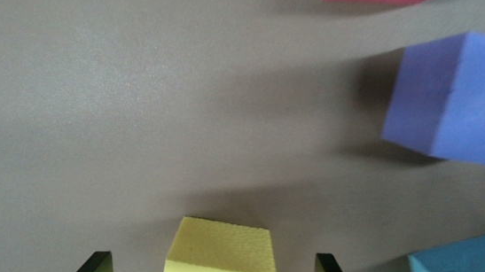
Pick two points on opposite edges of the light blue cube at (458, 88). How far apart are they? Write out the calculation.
Real size: about 5.9 cm
Opposite edges: (447, 159), (468, 33)
Size in pixels = sqrt((468 - 447)^2 + (159 - 33)^2) = 128 px
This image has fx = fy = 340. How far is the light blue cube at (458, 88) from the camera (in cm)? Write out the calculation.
Distance = focal length * real size / size in pixels = 340 * 5.9 / 128 = 15.7 cm
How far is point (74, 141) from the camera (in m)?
0.230
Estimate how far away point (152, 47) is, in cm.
21.8
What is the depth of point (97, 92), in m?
0.224
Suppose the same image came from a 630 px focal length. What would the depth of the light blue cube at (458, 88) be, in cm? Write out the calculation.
Distance = focal length * real size / size in pixels = 630 * 5.9 / 128 = 29.0 cm
